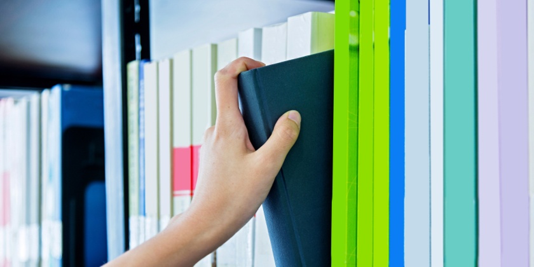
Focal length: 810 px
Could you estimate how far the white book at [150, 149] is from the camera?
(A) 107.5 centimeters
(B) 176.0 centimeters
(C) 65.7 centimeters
A

